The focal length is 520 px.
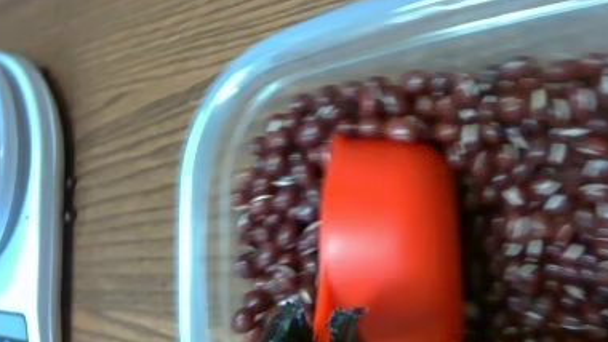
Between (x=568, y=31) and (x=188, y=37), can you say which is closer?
(x=568, y=31)

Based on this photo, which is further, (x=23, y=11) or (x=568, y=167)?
(x=23, y=11)

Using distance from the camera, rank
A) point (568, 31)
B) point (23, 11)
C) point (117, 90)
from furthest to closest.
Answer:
point (23, 11), point (117, 90), point (568, 31)

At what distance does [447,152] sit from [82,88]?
0.830 ft

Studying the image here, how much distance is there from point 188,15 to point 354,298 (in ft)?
0.645

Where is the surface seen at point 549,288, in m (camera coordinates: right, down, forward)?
(0.062, 0.030, 0.128)

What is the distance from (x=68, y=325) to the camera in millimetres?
307

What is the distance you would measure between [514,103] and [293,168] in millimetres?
62

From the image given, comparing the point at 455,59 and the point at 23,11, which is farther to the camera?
the point at 23,11

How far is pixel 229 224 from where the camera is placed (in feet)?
0.482

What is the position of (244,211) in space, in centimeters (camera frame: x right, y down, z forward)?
(-1.7, 1.1, 14.8)

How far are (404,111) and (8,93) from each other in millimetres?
257

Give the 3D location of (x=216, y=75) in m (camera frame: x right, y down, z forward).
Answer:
(-0.041, -0.045, 0.248)

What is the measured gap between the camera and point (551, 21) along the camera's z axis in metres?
0.101

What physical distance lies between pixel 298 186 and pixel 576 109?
0.243ft

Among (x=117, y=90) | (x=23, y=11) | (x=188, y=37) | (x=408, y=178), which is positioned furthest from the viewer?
(x=23, y=11)

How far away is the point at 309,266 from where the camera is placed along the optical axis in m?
0.144

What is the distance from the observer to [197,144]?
0.141 m

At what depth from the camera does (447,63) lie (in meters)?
0.127

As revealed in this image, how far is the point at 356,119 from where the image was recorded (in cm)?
14.4

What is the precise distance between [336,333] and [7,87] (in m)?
0.293

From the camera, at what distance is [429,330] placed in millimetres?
118

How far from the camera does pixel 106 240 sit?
0.290 m
